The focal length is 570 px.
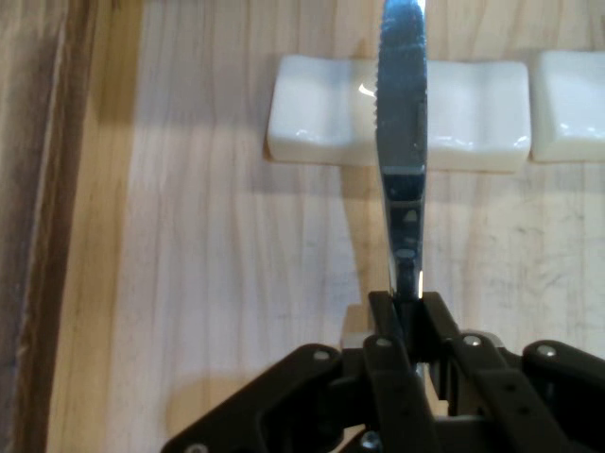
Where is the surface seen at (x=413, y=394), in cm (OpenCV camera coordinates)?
(2.1, 3.2, 10.9)

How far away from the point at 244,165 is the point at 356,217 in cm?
5.5

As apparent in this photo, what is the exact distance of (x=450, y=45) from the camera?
25.8cm

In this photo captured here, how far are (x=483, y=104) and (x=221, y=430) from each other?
0.17 metres

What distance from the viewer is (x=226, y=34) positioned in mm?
270

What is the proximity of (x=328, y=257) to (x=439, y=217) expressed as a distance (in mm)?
50

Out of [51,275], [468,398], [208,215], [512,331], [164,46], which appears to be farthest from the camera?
[164,46]

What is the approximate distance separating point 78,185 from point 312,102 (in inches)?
4.36

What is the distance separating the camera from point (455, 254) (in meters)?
0.24

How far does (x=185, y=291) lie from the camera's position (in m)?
0.24

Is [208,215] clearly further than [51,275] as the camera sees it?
Yes

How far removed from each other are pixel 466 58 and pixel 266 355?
0.16 metres

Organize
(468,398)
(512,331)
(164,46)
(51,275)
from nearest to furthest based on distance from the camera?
(468,398)
(51,275)
(512,331)
(164,46)

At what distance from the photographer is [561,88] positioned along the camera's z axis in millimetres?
229

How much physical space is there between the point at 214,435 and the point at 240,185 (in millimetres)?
160

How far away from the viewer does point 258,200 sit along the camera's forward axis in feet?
0.82

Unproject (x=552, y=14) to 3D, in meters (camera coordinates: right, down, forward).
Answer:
(0.111, -0.095, 0.257)

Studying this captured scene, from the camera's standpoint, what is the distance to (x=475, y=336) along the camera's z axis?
0.463 feet

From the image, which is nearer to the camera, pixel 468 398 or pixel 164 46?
pixel 468 398

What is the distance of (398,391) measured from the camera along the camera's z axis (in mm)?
110

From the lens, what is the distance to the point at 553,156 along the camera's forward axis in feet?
0.77

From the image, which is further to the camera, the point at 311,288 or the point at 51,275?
the point at 311,288

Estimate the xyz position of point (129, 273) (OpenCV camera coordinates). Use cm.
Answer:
(-7.5, 2.0, 24.8)
